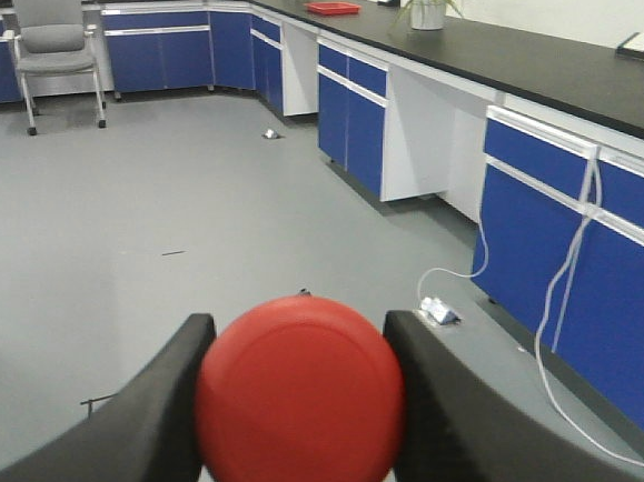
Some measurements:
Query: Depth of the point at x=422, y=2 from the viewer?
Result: It's about 2319 millimetres away.
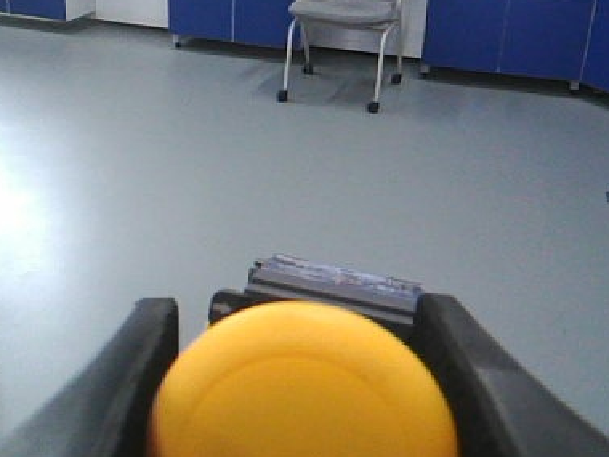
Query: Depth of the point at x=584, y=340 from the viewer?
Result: It's about 2040 millimetres away.
